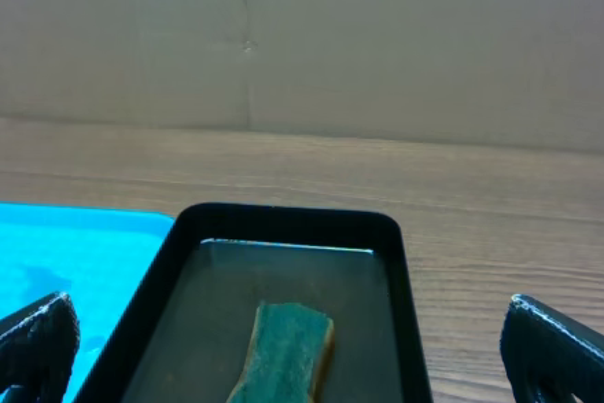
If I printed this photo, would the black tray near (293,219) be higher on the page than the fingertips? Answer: Yes.
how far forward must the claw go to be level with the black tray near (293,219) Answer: Close to 26.1 cm.
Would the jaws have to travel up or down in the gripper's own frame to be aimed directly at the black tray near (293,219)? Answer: Shift down.
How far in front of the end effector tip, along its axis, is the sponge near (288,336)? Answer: Still 13.5 cm.
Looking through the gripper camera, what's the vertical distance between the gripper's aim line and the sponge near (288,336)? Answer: It's 14.8 cm down.
